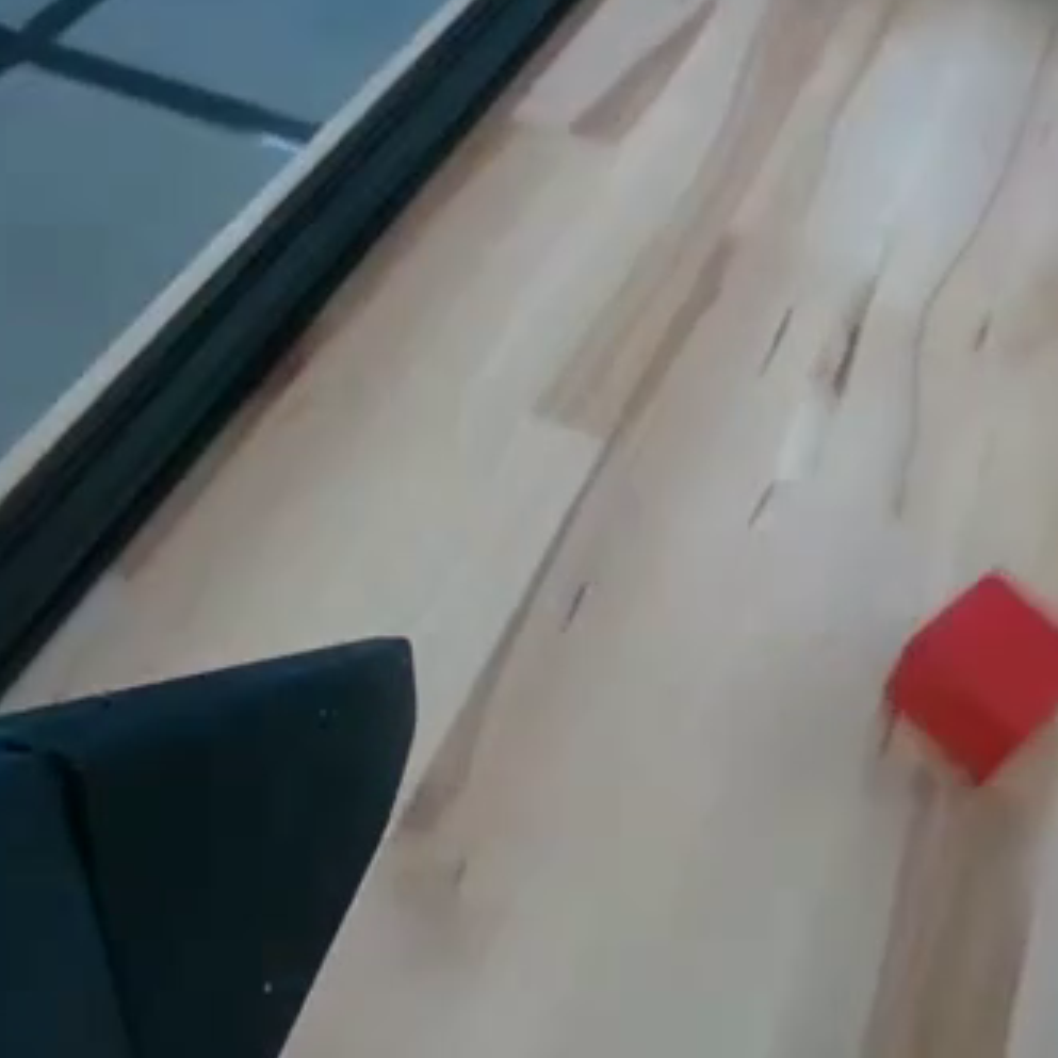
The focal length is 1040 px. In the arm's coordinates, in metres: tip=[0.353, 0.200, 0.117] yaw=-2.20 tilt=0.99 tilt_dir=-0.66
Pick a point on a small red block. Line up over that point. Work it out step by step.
Small red block: at (995, 666)
Where the gripper would land: (707, 964)
Gap right in the picture ≈ 0.062 m
Gap up in the picture ≈ 0.055 m
Picture right, in the arm's axes = (cos(yaw), sin(yaw)) = (cos(-2.20), sin(-2.20)) = (-0.589, -0.808)
Picture up, in the arm's axes = (-sin(yaw), cos(yaw)) = (0.808, -0.589)
Move = gap right · picture right + gap up · picture up = 0.062 · (-0.589, -0.808) + 0.055 · (0.808, -0.589) = (0.008, -0.082) m
New position = tip + move = (0.353, 0.200) + (0.008, -0.082) = (0.361, 0.118) m
Length of the move = √(0.008² + (-0.082)²) = 0.082 m
Lined up to begin with (within 0.02 m)? 0.082 ≥ 0.02, so no
